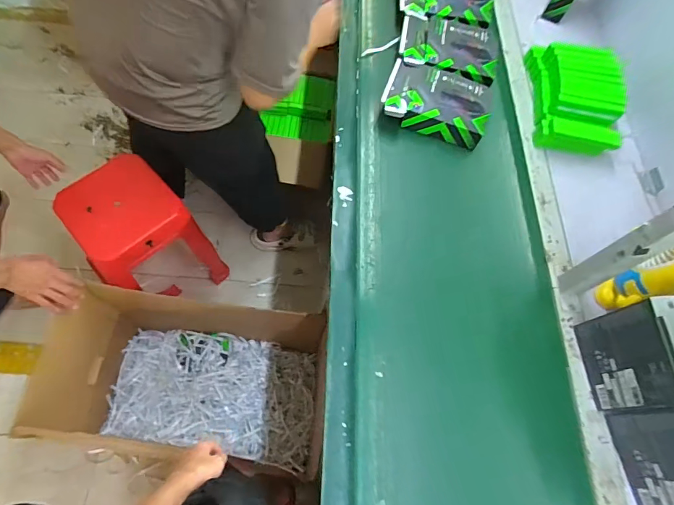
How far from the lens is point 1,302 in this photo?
957 mm

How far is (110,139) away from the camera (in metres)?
1.702

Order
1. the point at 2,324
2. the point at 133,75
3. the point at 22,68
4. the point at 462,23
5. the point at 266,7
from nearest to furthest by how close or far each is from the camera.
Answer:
the point at 266,7
the point at 133,75
the point at 462,23
the point at 2,324
the point at 22,68

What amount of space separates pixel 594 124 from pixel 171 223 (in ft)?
3.602

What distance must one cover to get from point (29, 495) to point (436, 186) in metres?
1.410

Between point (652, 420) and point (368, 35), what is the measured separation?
1.006 metres

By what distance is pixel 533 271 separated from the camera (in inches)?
33.42

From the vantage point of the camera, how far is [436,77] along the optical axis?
3.197 feet

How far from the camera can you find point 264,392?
1.279 m

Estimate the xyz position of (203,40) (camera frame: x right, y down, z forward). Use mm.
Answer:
(-264, -416, 781)

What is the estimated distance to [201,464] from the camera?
56.2 centimetres

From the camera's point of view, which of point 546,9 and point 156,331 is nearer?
point 546,9

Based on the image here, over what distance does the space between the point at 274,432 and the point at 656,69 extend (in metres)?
1.374

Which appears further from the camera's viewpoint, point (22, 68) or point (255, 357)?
point (22, 68)

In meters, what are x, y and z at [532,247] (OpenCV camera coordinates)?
(0.398, -0.011, 0.876)

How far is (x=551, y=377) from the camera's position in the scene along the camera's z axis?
752 millimetres

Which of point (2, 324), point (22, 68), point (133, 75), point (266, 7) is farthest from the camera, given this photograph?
point (22, 68)

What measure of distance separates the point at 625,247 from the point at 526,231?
0.204 m

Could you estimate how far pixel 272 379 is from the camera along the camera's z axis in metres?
1.314

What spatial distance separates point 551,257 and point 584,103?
416 millimetres

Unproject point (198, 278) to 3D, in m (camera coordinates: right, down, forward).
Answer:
(-0.509, 0.095, 1.448)

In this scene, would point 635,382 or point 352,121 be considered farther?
point 352,121

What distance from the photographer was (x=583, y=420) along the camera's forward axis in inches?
30.36
